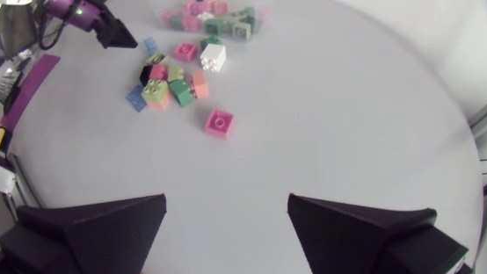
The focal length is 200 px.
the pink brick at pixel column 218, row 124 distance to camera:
27.7 centimeters
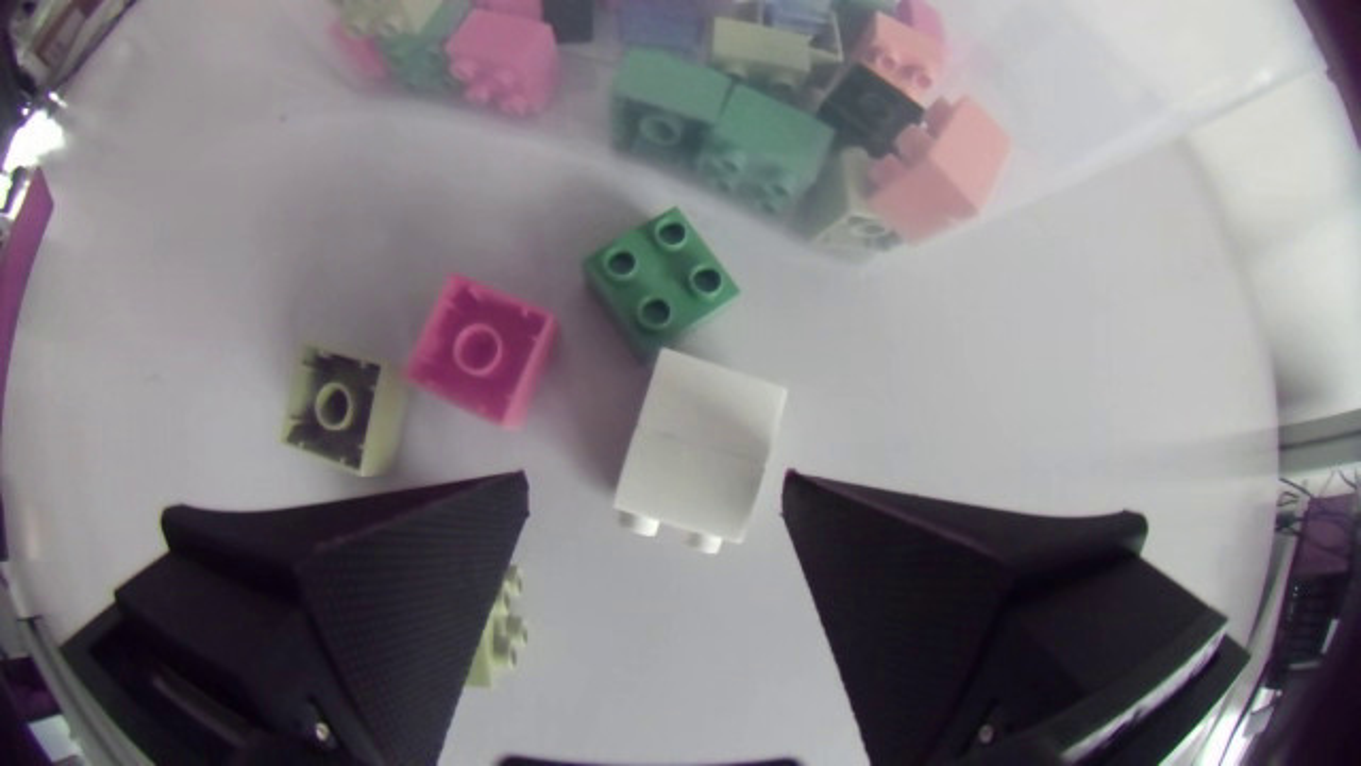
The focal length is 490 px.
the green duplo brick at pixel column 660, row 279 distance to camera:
12.7 centimeters
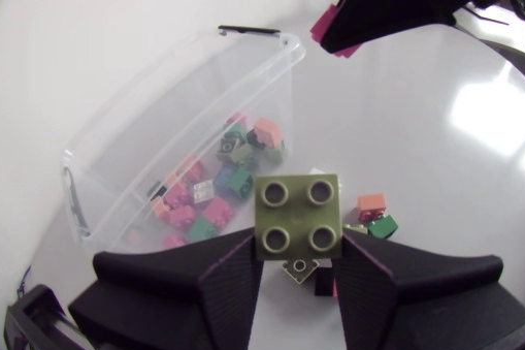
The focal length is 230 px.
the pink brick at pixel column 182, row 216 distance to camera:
20.6 centimeters
